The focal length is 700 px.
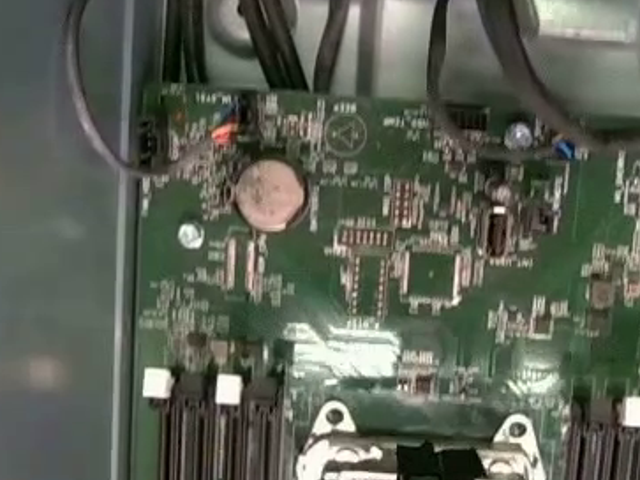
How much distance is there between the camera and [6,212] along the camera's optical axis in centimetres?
15.1

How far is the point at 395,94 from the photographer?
213 millimetres

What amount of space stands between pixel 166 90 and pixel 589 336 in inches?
5.73

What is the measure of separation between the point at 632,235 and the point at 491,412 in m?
0.068

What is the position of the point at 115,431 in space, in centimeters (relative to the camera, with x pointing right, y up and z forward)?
(-6.1, -5.7, 22.0)

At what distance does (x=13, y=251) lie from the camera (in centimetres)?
15.6

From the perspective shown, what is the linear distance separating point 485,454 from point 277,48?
0.137 metres

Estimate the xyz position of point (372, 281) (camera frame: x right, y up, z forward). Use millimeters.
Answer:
(16, -12, 209)

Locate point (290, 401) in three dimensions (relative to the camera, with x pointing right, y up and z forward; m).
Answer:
(-0.009, -0.049, 0.218)

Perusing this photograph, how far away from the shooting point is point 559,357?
0.206 metres

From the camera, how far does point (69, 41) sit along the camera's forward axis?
16.5 centimetres

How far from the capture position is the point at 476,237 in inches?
8.02

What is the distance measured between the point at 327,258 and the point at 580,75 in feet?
0.314

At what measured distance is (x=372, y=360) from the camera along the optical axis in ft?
0.699

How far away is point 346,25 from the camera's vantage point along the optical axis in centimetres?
21.3

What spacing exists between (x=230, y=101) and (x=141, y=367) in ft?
0.288

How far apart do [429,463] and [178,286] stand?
0.102m

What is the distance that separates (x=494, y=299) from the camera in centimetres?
20.6
